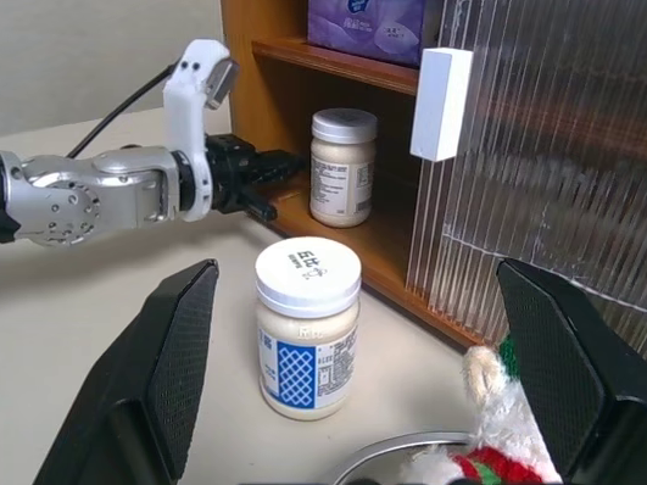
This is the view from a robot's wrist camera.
**Length of the straight line joining pixel (219,201) and pixel (485,198)? Report lengths in inches. Tell me briefly.**
Around 8 inches, point to point.

**Could you work out the distance between pixel (261,117) and pixel (104,315)? Report lengths in inches. Tell me briefly.**
8 inches

**Is pixel (171,204) more distant from the camera than 30 inches?**
No.

**Estimate depth: pixel (219,201). Report lengths in inches. Tell me briefly.**
Its depth is about 14 inches.

